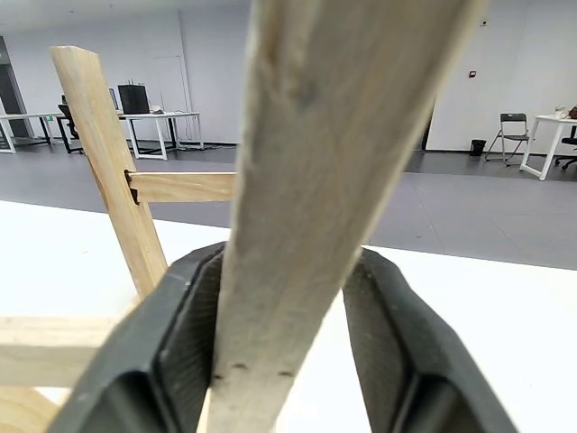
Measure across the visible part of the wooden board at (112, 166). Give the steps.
Actual size: about 3.1 cm
Endpoints: (94, 173), (132, 160)
Size in the image = sqrt((132 - 94)^2 + (173 - 160)^2) = 40 px
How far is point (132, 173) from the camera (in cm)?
20.9
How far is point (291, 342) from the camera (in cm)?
6.9
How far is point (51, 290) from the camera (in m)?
0.284
